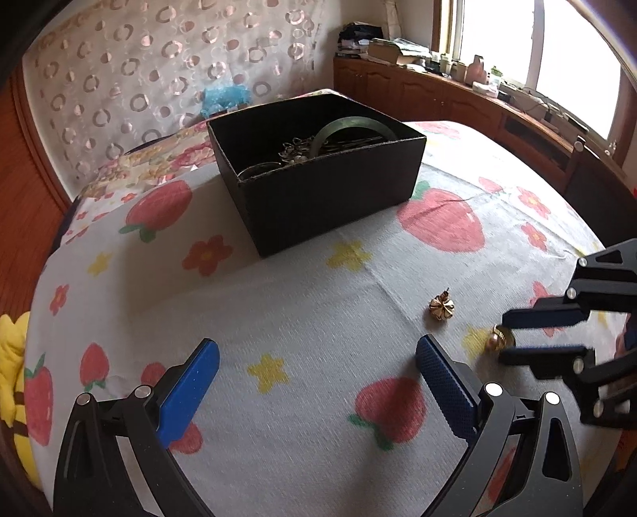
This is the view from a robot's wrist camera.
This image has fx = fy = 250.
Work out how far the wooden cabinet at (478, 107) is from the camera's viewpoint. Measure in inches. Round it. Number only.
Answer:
33
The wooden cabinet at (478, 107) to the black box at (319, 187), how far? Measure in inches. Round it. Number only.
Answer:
54
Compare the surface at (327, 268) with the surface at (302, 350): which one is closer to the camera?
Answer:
surface at (302, 350)
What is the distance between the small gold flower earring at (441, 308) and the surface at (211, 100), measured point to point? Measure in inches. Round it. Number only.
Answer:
79
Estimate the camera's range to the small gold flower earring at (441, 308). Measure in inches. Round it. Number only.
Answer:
5
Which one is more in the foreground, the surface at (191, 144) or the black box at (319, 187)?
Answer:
black box at (319, 187)
